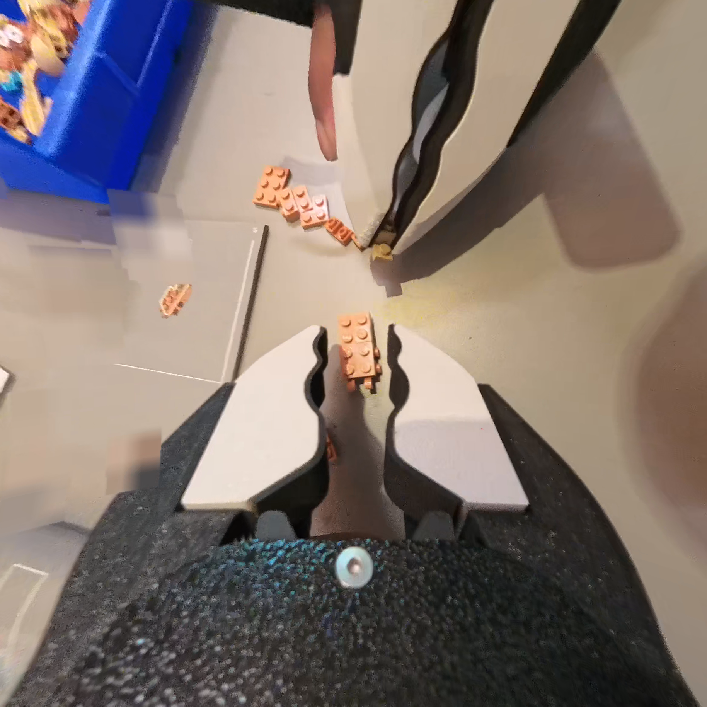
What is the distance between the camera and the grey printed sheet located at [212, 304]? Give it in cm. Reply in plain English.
The camera is separated from the grey printed sheet located at [212, 304] by 17.8 cm.

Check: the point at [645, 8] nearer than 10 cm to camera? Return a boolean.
False

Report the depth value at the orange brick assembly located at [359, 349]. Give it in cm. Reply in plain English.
Seen from the camera, the orange brick assembly located at [359, 349] lies at a depth of 15.3 cm.

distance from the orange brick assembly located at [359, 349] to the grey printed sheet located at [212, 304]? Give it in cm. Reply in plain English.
The 3D distance between the orange brick assembly located at [359, 349] and the grey printed sheet located at [212, 304] comes to 9.0 cm.

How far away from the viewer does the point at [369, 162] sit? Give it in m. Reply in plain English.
The point at [369, 162] is at a depth of 0.106 m.

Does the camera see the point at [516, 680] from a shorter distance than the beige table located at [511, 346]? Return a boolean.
True

